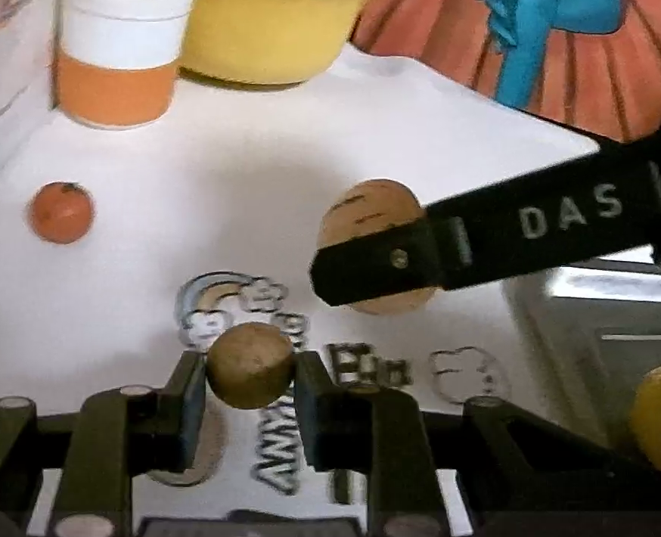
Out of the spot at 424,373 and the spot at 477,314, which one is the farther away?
spot at 477,314
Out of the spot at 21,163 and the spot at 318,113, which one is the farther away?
spot at 318,113
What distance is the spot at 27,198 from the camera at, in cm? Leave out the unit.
24.6
